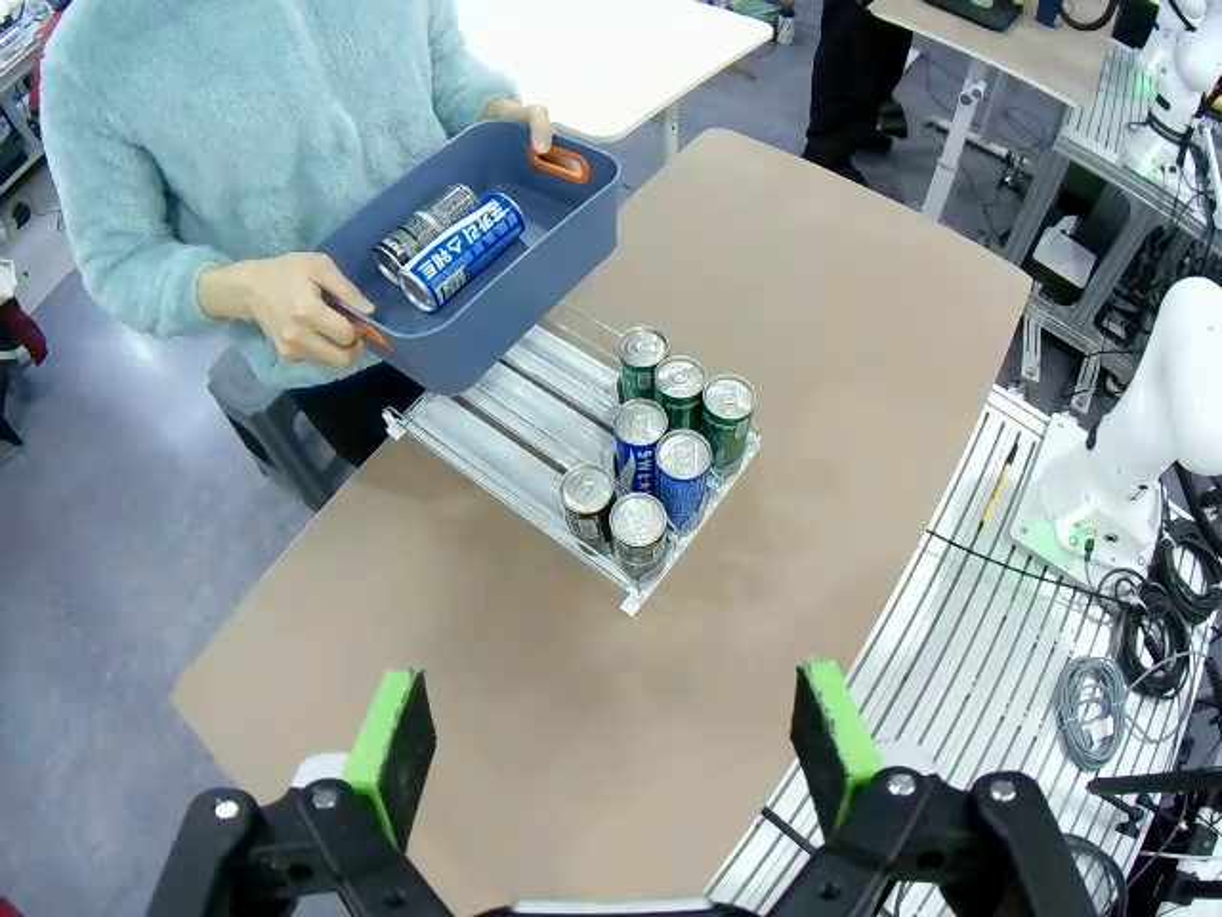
Is the dark beverage can at (728, 392) the wrong answer to 'which is more to the left in this image, the dark beverage can at (728, 392) or the blue can at (478, 239)?'
Answer in JSON. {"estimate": "yes"}
Were the blue can at (478, 239) and the dark beverage can at (728, 392) swapped, would the camera then see the dark beverage can at (728, 392) to the right or left of the blue can at (478, 239)? Answer in JSON. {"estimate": "left"}
